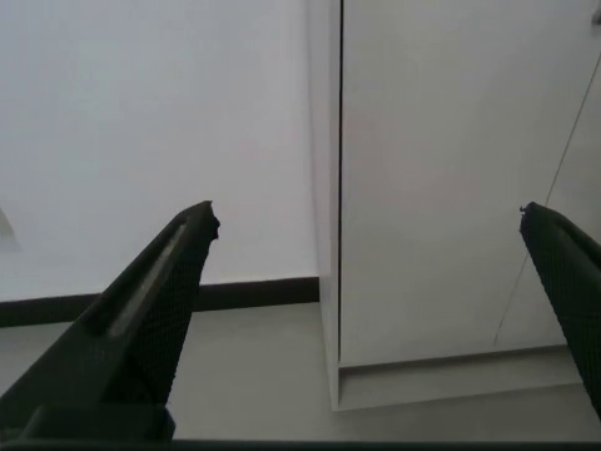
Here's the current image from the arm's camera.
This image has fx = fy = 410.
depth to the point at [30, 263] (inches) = 26.7
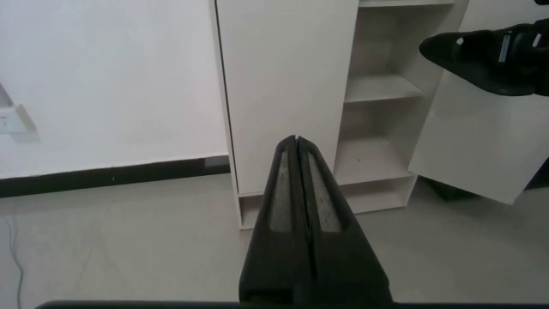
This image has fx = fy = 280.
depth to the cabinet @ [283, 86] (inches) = 18.7
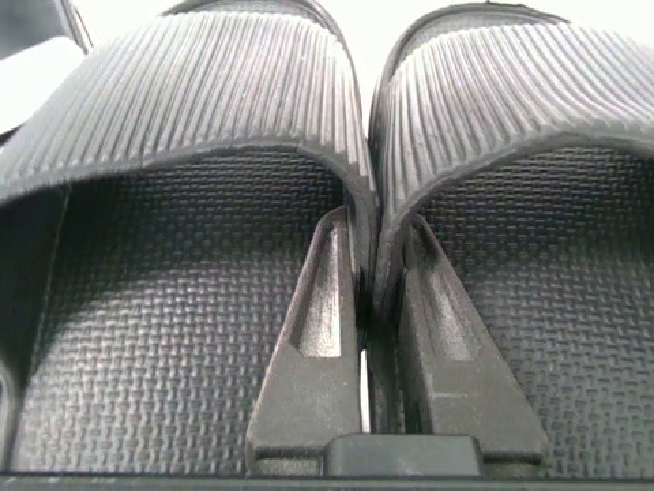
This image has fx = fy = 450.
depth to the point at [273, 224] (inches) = 5.1
